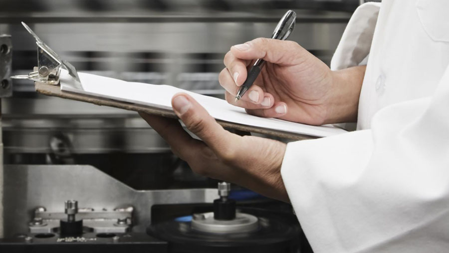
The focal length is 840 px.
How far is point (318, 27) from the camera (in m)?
1.274
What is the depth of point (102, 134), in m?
1.247
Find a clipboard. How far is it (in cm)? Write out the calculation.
Pixel: (76, 92)
Edge pixels: (11, 77), (340, 129)
Size in pixels = sqrt((340 - 11)^2 + (129 - 77)^2) = 333 px
Real size: about 30.0 cm
Distance = focal length * real size / size in pixels = 840 * 30.0 / 333 = 75.7 cm
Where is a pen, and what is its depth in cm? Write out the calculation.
Pixel: (259, 63)
Edge pixels: (235, 101), (294, 12)
Size in pixels = sqrt((294 - 235)^2 + (101 - 12)^2) = 107 px
Real size: about 12.5 cm
Distance = focal length * real size / size in pixels = 840 * 12.5 / 107 = 98.1 cm
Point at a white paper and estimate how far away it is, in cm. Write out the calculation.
Pixel: (165, 99)
Edge pixels: (60, 77), (345, 131)
Size in pixels = sqrt((345 - 60)^2 + (131 - 77)^2) = 290 px
Real size: about 28.5 cm
Distance = focal length * real size / size in pixels = 840 * 28.5 / 290 = 82.6 cm
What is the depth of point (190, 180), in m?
1.255
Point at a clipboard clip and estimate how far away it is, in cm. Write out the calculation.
Pixel: (49, 65)
Edge pixels: (22, 24), (82, 89)
Size in pixels = sqrt((82 - 22)^2 + (89 - 24)^2) = 88 px
Real size: about 8.0 cm
Distance = focal length * real size / size in pixels = 840 * 8.0 / 88 = 76.4 cm
